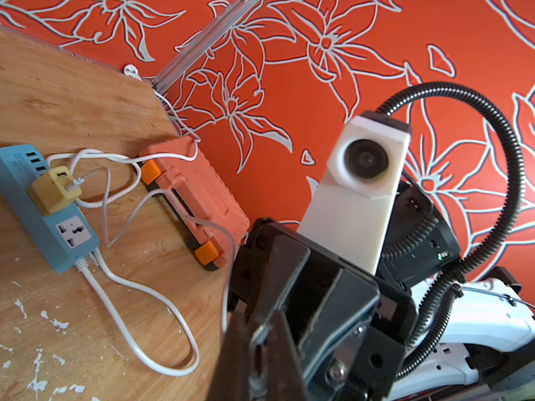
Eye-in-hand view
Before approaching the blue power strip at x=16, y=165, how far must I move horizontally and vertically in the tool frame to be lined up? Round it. Move 30 cm left and 8 cm down.
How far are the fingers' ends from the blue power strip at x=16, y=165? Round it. That's about 40 cm.
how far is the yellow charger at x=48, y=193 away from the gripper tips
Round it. Roughly 35 cm.
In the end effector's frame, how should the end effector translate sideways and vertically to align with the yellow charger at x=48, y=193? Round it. You'd move 24 cm left and 10 cm down.
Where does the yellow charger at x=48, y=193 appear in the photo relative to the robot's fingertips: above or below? The yellow charger at x=48, y=193 appears above the robot's fingertips in the photo.
